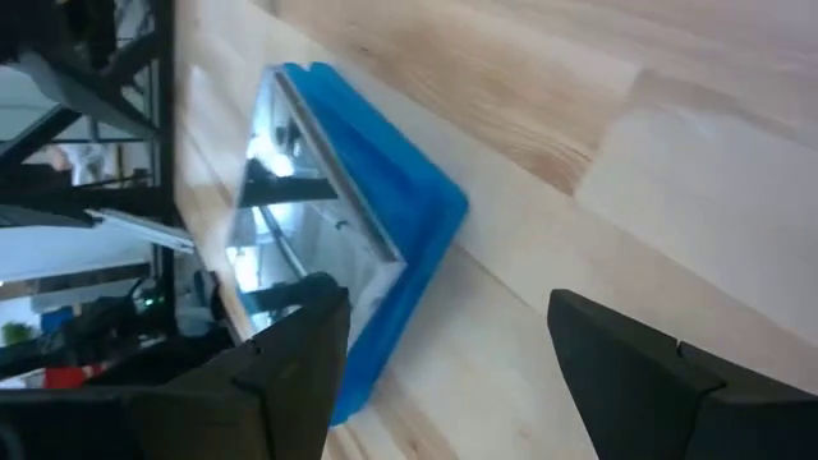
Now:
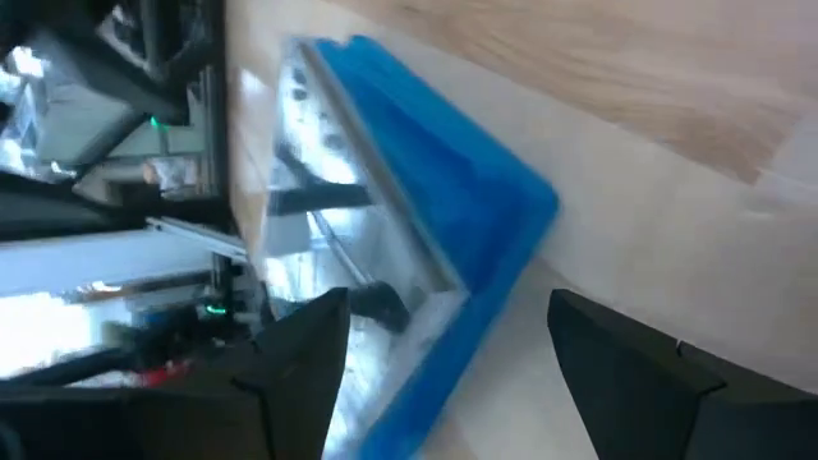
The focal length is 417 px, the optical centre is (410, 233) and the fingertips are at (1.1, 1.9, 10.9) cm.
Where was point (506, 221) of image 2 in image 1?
[433, 216]
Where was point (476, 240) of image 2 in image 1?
[412, 229]
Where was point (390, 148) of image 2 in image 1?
[345, 157]
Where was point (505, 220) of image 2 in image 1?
[432, 215]
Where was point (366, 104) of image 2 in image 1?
[324, 120]
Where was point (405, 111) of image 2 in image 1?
[361, 131]
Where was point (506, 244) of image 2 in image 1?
[433, 233]
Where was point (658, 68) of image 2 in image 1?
[525, 121]
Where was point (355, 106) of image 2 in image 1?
[318, 121]
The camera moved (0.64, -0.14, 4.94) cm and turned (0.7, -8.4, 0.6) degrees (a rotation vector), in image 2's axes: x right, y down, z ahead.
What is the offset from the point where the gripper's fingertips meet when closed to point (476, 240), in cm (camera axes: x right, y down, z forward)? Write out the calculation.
In image 1: (412, 229)
Lens distortion: small
Without the rotation = (412, 229) rotated by (-0.7, 8.4, -0.6) degrees = (474, 234)
Parallax in y = 234 - 240 = -6 px, too small to triangulate
Depth ~ 11.5 cm
Right of the camera = (x - centre x) * depth / focal length = (476 - 410) * 11.5 / 417 = 1.8 cm
Down from the camera = (y - centre y) * depth / focal length = (240 - 233) * 11.5 / 417 = 0.2 cm
From the fingertips = (right, down, depth) - fingertips = (1.8, 0.2, 11.5) - (1.1, 1.9, 10.9) = (0.7, -1.7, 0.6) cm
Between the fingers? maybe
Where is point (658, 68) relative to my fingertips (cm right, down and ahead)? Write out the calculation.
In image 1: (525, 121)
Lens distortion: small
Without the rotation = (525, 121) rotated by (-0.7, 8.4, -0.6) degrees = (592, 119)
Parallax in x = 592 - 658 = -66 px
Pixels from centre = 592 - 410 = 182 px
Depth = (focal length * move right - pixels from centre * move ahead) / parallax = (417 * 0.64 - 182 * 4.94) / (-66) = (266.88 - 899.08) / (-66) = -632.2 / (-66) = 9.6 cm
Right of the camera = (x - centre x) * depth / focal length = (658 - 410) * 9.6 / 417 = 5.7 cm
Down from the camera = (y - centre y) * depth / focal length = (68 - 233) * 9.6 / 417 = -3.8 cm
From the fingertips = (right, down, depth) - fingertips = (5.7, -3.8, 9.6) - (1.1, 1.9, 10.9) = (4.6, -5.7, -1.3) cm
Between the fingers? no
